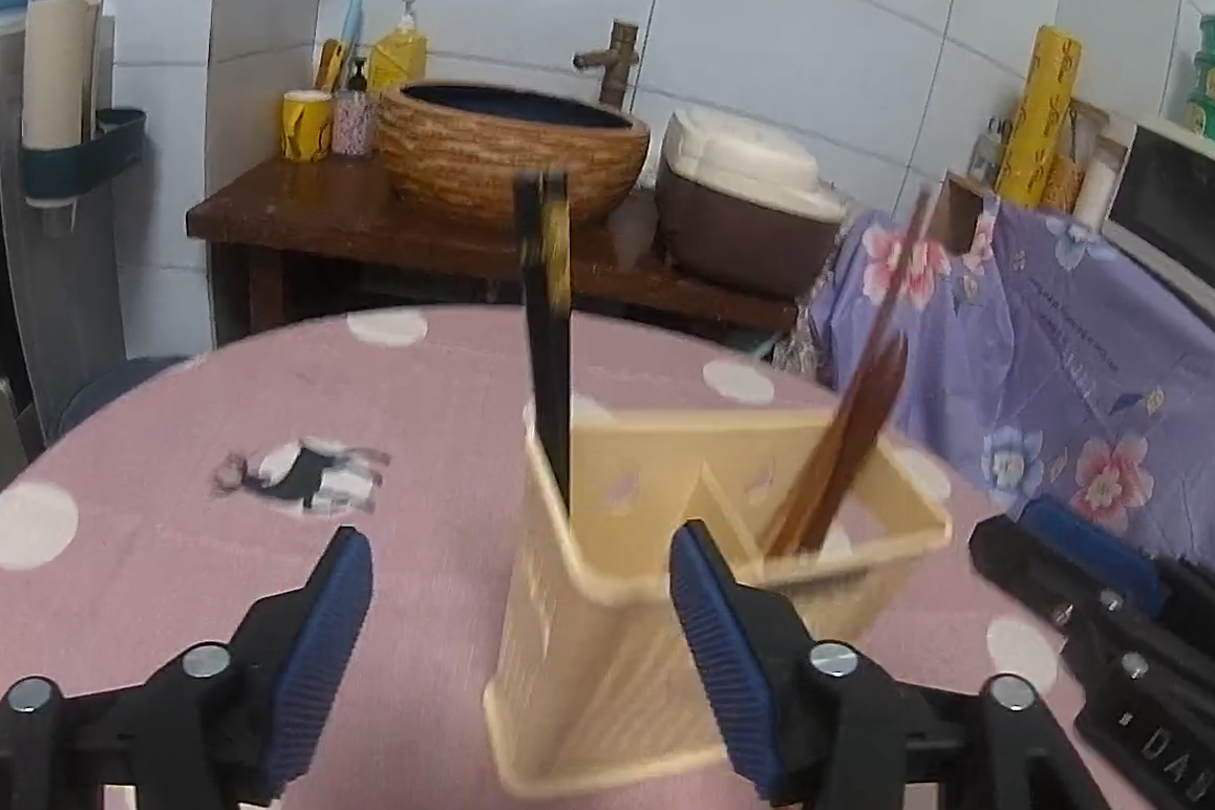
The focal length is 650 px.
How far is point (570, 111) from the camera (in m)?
0.987
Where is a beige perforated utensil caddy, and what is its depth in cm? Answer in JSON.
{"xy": [592, 696], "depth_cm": 18.1}
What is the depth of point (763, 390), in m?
0.562
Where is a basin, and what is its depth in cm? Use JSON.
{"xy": [452, 142], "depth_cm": 72.1}
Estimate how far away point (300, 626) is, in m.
0.085
